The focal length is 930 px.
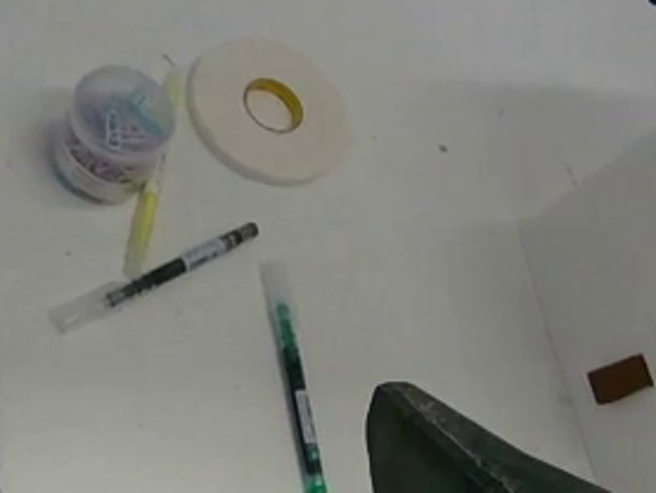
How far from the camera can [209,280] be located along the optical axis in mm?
536

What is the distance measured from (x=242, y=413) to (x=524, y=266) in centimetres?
24.8

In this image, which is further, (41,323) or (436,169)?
(436,169)

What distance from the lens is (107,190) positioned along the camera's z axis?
20.19 inches

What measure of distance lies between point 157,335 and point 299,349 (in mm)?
86

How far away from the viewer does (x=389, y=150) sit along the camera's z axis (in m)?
0.655

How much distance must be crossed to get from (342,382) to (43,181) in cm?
20.7

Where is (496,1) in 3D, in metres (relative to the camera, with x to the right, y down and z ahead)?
(0.130, -0.195, 0.792)

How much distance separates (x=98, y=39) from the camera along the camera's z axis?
57.9cm

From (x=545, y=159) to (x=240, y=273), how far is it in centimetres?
28.4

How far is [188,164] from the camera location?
56.8 centimetres

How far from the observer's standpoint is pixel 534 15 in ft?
2.647

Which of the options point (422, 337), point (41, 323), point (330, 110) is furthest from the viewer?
point (330, 110)

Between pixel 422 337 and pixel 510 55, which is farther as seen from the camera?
pixel 510 55

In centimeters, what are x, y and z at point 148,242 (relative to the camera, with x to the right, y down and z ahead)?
(-10.3, -0.2, 52.5)

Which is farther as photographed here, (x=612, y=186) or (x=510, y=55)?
(x=510, y=55)

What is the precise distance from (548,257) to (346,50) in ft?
0.650

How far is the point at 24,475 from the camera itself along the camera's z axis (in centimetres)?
43.2

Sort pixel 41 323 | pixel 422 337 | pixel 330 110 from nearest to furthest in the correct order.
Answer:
pixel 41 323 → pixel 422 337 → pixel 330 110

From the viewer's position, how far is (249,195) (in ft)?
1.901

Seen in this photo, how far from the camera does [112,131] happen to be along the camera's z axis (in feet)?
1.610

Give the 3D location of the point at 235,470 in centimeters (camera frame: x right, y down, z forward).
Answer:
(-4.9, 11.9, 48.9)

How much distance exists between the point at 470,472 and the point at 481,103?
63.9 centimetres
